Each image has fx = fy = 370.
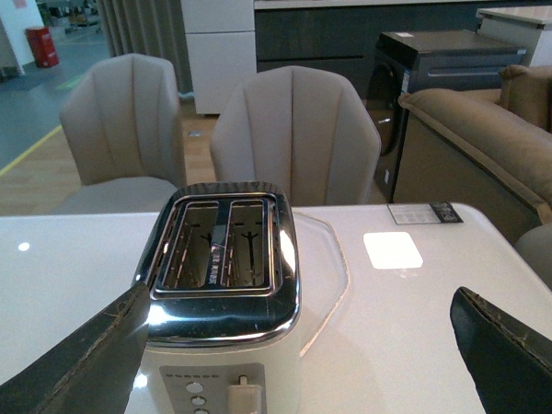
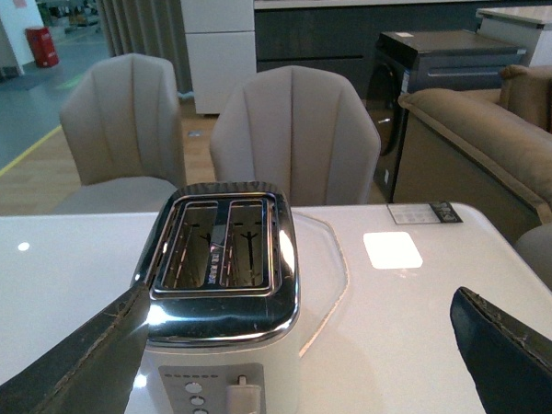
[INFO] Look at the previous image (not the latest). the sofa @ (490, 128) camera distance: 122.3 centimeters
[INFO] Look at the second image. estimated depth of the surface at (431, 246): 66.1 centimeters
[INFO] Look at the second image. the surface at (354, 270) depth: 60.4 centimeters
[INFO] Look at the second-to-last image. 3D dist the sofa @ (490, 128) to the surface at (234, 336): 125.9 centimeters
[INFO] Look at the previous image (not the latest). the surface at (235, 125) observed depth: 106.0 centimeters
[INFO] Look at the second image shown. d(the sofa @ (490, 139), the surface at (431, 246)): 73.8 centimeters
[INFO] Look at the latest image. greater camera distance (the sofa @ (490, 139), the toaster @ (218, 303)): The sofa
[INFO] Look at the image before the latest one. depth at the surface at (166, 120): 132.9 centimeters
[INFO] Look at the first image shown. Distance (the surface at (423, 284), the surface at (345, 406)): 25.0 centimeters
